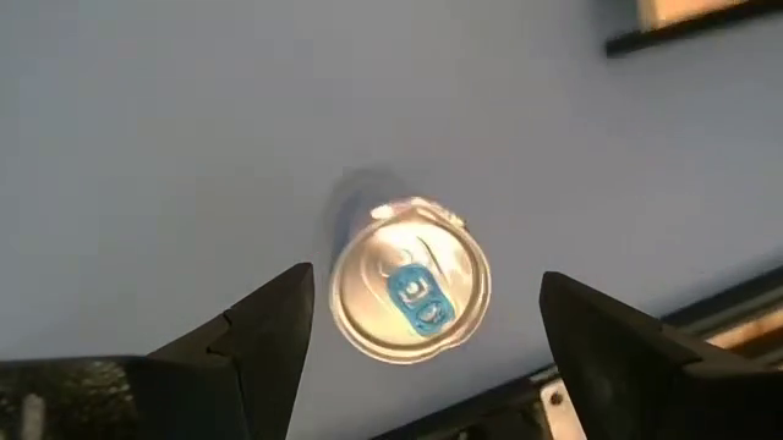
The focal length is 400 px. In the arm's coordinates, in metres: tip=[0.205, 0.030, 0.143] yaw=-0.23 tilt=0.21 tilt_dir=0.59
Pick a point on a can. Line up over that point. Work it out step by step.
Can: pixel (409, 295)
Where the gripper would land: (425, 275)
Error right in the picture ≈ -0.005 m
Error up in the picture ≈ -0.005 m
Picture right, in the arm's axes = (cos(yaw), sin(yaw)) = (cos(-0.23), sin(-0.23)) = (0.974, -0.228)
Picture up, in the arm's axes = (-sin(yaw), cos(yaw)) = (0.228, 0.974)
Move = error right · picture right + error up · picture up = -0.005 · (0.974, -0.228) + (-0.005) · (0.228, 0.974) = (-0.006, -0.004) m
Target = tip + move = (0.205, 0.030) + (-0.006, -0.004) = (0.199, 0.026) m
Length of the move = √((-0.006)² + (-0.004)²) = 0.007 m
Already lined up (within 0.02 m)? 0.007 < 0.02, so yes
